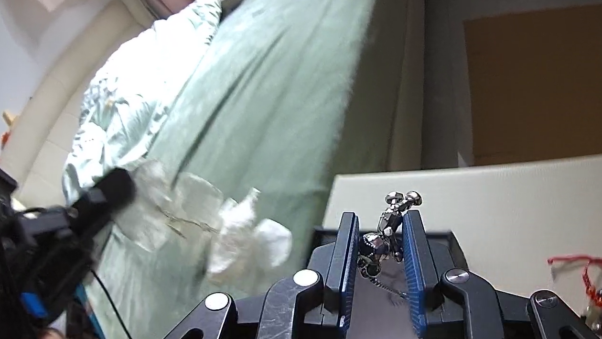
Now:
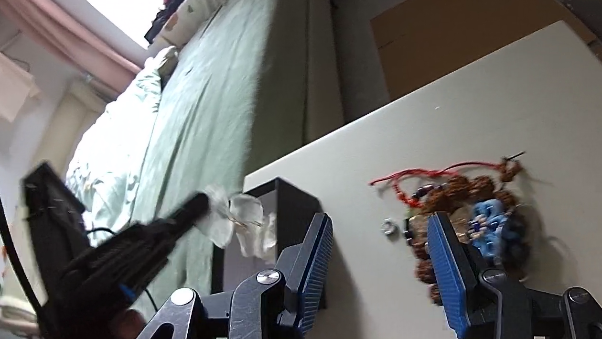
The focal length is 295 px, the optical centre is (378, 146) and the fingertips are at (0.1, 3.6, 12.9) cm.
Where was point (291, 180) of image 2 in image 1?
[423, 207]
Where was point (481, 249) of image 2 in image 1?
out of view
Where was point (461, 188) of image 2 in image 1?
out of view
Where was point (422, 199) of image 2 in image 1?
out of view
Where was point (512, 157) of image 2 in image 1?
out of view
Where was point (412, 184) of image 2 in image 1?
[594, 275]
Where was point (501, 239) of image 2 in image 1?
out of view
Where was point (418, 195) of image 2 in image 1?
out of view
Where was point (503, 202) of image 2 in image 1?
out of view
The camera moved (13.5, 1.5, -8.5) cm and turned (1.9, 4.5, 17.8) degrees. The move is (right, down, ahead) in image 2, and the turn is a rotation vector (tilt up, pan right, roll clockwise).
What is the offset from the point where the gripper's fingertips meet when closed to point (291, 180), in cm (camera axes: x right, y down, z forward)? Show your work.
Same point in image 1: (423, 207)
Lens distortion: small
With the camera's turn undone = (423, 207) rotated by (-1.9, -4.5, -17.8) degrees = (418, 203)
Parallax in x = 418 - 291 = 127 px
Pixels from centre = 418 - 378 = 40 px
Depth = (focal length * move right - pixels from centre * move ahead) / parallax = (295 * 13.5 - 40 * (-8.5)) / 127 = (3982.5 - (-340)) / 127 = 4322.5 / 127 = 34.0 cm
Right of the camera ≈ -10.4 cm
Down from the camera ≈ 4.0 cm
Offset = (right, down, depth) - fingertips = (-10.4, 4.0, 34.0) - (0.1, 3.6, 12.9) = (-10.5, 0.4, 21.1) cm
Between the fingers? no
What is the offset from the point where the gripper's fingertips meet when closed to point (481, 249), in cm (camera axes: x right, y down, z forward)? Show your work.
Same point in image 1: out of view, so can't triangulate
Depth ≈ 16.5 cm
Right of the camera ≈ 6.4 cm
Down from the camera ≈ 6.3 cm
Offset = (right, down, depth) - fingertips = (6.4, 6.3, 16.5) - (0.1, 3.6, 12.9) = (6.3, 2.7, 3.6) cm
Between the fingers? no
